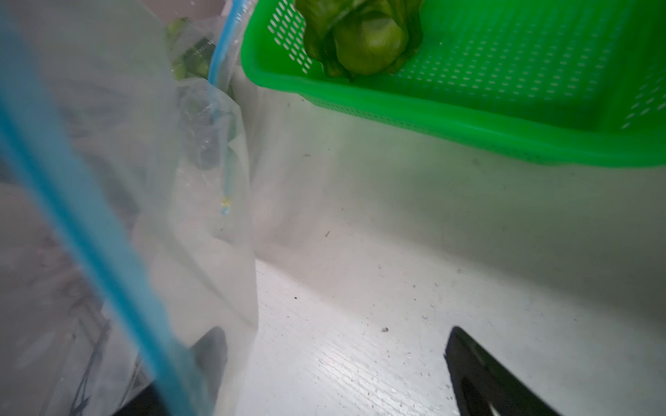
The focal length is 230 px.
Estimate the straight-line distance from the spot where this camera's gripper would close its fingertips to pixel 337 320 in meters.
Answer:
0.163

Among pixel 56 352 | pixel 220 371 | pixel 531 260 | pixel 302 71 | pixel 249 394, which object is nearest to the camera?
pixel 220 371

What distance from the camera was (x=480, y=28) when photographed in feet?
0.805

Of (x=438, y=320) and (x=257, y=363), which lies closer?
(x=438, y=320)

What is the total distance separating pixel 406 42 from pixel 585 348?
0.281 m

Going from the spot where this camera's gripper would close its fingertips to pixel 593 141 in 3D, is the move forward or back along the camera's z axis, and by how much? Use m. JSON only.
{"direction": "forward", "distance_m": 0.017}

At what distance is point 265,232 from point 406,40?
266 mm

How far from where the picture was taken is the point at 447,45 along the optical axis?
0.257 m

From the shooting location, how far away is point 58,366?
47.1 cm

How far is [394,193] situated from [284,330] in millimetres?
192

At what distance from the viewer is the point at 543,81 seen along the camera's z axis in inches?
8.24

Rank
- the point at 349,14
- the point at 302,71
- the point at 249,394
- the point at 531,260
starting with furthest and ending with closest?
the point at 302,71 → the point at 249,394 → the point at 349,14 → the point at 531,260

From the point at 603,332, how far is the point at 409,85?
10.07 inches

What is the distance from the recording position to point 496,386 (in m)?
0.064

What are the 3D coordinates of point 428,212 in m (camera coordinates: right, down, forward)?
(0.093, 0.006, 0.230)

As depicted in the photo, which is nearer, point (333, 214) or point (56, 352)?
point (333, 214)

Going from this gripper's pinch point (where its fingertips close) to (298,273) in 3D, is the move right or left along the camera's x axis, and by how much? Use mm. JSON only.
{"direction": "left", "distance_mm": 43}

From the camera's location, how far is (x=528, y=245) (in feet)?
0.623

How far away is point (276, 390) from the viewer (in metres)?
0.258

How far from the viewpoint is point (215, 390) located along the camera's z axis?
8.8 centimetres

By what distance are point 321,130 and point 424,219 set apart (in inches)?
6.85

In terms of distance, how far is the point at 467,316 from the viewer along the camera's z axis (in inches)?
7.75

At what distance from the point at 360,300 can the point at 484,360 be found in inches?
6.84

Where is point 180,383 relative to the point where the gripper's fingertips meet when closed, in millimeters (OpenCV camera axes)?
(-47, -1, -25)

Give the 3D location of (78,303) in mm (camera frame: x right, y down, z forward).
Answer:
(-531, 190, 485)

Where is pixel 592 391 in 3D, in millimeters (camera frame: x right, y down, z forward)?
(173, 117, 157)
